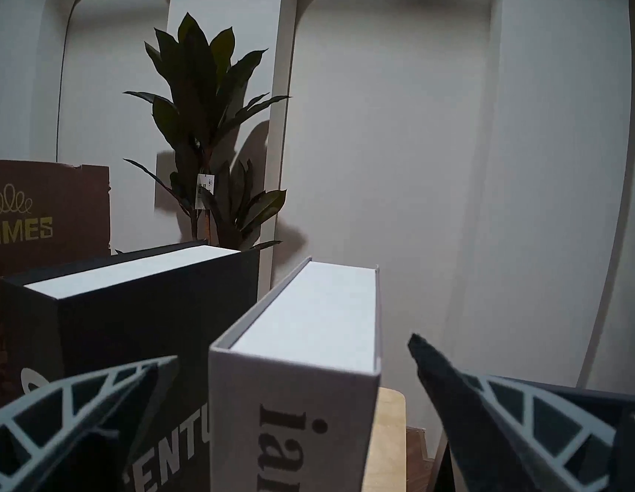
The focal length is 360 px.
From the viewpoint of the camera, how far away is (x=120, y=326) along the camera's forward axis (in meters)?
0.144

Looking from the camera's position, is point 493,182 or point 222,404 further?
point 493,182

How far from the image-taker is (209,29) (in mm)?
1363

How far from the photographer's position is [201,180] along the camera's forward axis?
125.6cm

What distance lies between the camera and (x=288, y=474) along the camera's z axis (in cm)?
9.8

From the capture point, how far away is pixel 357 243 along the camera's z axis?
155.2 centimetres

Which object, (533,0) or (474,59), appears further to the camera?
(474,59)

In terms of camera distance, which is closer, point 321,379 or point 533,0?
point 321,379

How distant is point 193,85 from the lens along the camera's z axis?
1.108 metres

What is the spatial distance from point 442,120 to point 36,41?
1969mm

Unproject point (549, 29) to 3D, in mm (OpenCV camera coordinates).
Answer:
(804, -751, 1137)

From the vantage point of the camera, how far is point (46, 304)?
4.65 inches

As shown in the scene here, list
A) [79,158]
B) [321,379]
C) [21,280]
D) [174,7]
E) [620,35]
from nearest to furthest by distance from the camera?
[321,379], [21,280], [620,35], [174,7], [79,158]

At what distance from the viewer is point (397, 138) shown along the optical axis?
146.5 cm

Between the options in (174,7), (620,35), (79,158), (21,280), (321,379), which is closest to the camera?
(321,379)

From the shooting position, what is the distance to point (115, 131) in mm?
1696

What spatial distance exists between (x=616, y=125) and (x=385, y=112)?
83.7cm

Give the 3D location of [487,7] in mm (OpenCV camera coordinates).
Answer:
(675, -941, 1329)

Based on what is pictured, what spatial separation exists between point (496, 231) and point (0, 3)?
2671 mm

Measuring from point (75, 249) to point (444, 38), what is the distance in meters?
1.558

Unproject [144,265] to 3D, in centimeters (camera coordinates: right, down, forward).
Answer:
(-9.0, 1.0, 18.1)

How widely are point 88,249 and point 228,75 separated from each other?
1.047 meters

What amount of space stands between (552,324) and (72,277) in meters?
1.487
